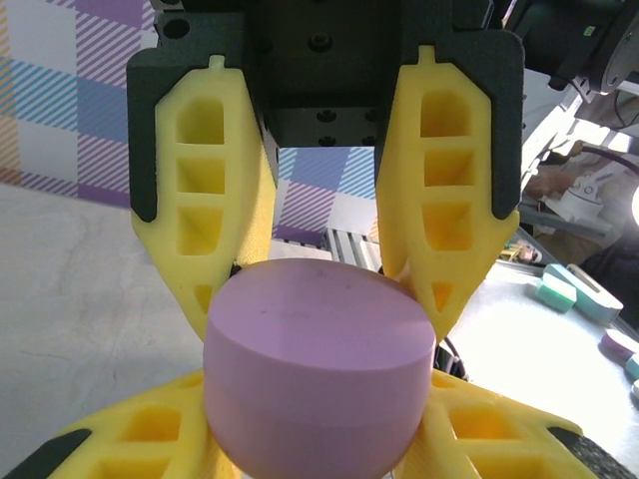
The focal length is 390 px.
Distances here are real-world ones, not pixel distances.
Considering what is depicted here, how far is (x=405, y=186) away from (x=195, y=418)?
0.060 m

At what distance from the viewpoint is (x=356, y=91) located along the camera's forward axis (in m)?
0.123

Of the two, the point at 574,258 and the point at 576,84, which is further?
the point at 574,258

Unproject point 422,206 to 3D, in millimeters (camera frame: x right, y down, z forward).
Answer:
(23, -7, 83)

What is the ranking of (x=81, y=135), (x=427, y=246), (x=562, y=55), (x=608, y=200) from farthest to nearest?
(x=608, y=200)
(x=81, y=135)
(x=562, y=55)
(x=427, y=246)

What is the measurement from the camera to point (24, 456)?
28.6 centimetres

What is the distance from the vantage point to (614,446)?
1.518 ft

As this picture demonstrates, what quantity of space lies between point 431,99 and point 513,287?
765mm

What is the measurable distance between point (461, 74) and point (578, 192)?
1374 mm

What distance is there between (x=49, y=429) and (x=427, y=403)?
350mm

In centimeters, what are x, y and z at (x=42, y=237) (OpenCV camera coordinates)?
(-34.8, -0.5, 49.8)

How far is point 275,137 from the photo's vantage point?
0.455ft

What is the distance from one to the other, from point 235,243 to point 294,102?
0.204ft

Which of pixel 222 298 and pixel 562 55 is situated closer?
pixel 222 298

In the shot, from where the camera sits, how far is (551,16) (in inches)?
12.25

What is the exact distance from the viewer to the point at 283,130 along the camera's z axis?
139mm

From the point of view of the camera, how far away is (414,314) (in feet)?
0.239

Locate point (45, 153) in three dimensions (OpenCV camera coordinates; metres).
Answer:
(-0.439, -0.143, 0.634)

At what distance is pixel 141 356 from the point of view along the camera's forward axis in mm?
386

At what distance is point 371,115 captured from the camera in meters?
0.132

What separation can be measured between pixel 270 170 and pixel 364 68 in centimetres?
4.2

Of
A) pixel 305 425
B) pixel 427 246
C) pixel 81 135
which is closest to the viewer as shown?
pixel 305 425

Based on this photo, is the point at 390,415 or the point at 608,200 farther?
the point at 608,200
